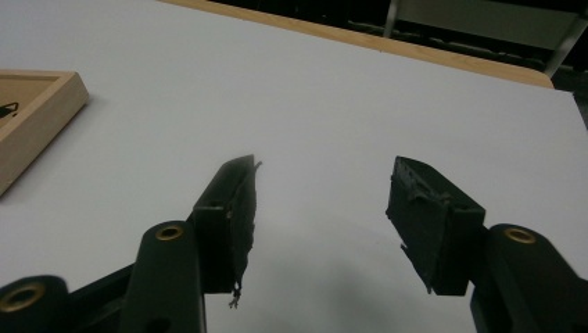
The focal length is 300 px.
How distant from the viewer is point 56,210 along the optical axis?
0.188 meters

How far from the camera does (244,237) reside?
0.084 metres

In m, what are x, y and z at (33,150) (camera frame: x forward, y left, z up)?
(0.214, 0.186, 0.011)

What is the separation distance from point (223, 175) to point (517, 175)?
9.15 inches

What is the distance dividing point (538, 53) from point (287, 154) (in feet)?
5.637

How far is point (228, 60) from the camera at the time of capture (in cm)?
34.1

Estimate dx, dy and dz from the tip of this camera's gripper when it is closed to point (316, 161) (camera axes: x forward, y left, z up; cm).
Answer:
(11.5, -0.9, 1.0)

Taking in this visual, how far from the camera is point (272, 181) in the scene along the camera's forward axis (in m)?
0.211

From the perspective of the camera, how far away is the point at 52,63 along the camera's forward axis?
32.5 cm

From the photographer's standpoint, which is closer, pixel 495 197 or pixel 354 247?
pixel 354 247

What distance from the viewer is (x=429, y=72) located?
1.100 ft

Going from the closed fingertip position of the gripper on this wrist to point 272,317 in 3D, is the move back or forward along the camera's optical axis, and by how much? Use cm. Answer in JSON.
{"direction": "forward", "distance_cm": 3.5}

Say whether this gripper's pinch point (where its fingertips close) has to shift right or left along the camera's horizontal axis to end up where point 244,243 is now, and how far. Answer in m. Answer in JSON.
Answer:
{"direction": "left", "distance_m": 0.022}

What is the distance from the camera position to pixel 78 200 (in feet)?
0.638

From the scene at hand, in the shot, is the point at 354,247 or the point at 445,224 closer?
the point at 445,224

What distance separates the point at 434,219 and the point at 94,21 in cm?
50.7

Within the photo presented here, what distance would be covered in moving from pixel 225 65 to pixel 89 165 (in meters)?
0.175

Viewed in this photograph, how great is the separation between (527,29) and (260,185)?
150.7 centimetres

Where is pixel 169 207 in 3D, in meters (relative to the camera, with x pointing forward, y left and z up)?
(0.192, 0.079, -0.026)

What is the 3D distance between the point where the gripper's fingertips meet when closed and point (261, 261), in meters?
0.078

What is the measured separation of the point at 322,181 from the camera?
0.213m

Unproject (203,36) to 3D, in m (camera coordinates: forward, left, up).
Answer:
(0.387, 0.116, 0.167)

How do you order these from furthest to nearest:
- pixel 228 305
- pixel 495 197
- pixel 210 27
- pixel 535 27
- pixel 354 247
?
pixel 535 27 > pixel 210 27 > pixel 495 197 > pixel 354 247 > pixel 228 305

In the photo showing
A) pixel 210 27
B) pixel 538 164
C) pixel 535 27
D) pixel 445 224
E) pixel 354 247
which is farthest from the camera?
pixel 535 27

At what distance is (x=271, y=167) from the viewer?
0.727 feet

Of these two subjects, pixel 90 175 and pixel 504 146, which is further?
pixel 504 146

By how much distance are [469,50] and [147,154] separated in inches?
76.27
